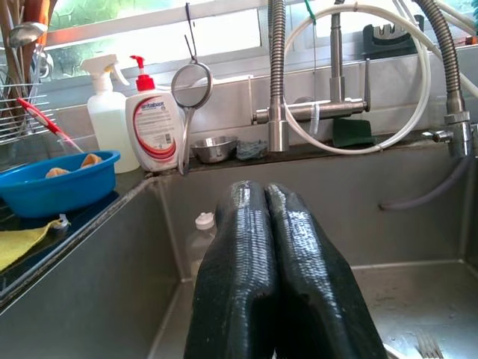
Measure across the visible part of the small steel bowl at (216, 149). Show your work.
Physical size ≈ 7.4 cm
Edges: (193, 153), (236, 146)
Size in pixels = sqrt((236 - 193)^2 + (153 - 146)^2) = 44 px
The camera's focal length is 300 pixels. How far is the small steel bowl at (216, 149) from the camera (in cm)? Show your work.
Depth = focal length * physical size / size in pixels = 300 * 7.4 / 44 = 50.5 cm
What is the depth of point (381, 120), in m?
0.52
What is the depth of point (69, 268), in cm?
30.4
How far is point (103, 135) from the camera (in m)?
0.53
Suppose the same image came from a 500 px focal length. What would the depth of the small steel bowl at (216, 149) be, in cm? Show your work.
Depth = focal length * physical size / size in pixels = 500 * 7.4 / 44 = 84.1 cm
